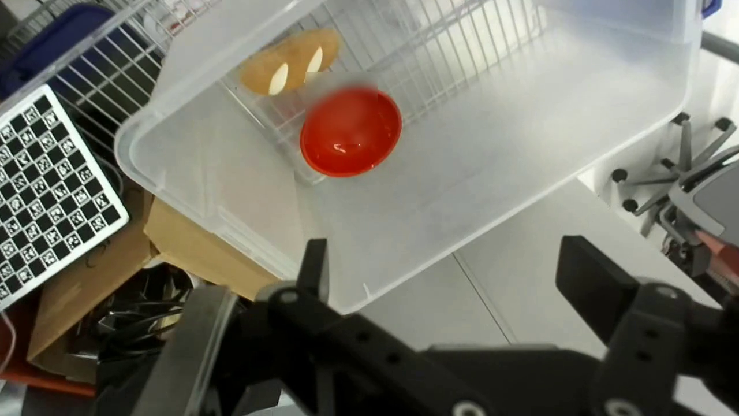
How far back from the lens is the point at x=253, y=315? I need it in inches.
4.5 inches or so.
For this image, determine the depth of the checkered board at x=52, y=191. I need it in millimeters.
The depth is 514 millimeters.
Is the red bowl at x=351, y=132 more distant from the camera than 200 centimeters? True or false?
false
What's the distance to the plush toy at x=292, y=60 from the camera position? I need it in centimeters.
It's 52.9 centimeters away.
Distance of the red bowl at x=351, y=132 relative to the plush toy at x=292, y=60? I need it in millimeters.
178 millimeters
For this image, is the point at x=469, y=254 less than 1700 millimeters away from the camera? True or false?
true
